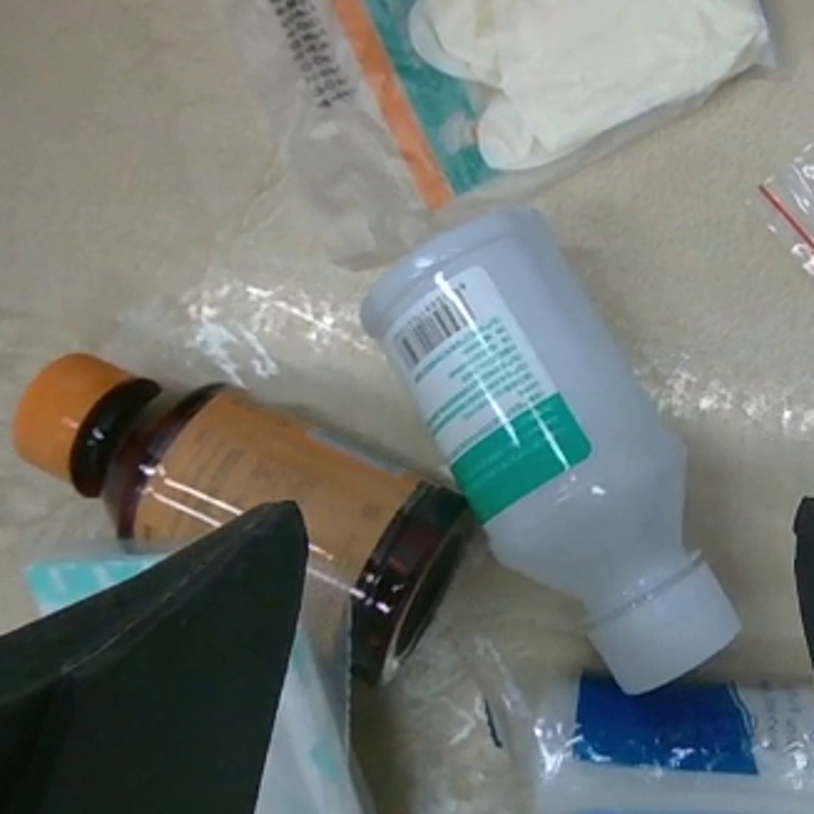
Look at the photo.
Question: How far should the hand move laterally to line up with the brown bottle at column 177, row 466?
Answer: That's 7.5 centimeters to the left.

Question: fingers to the white bottle at column 561, row 451 how far
Answer: Approximately 3.9 centimeters.

Question: How far does the arm still need to advance before the fingertips are even with the brown bottle at column 177, row 466?
Answer: I'd say 3.5 centimeters.

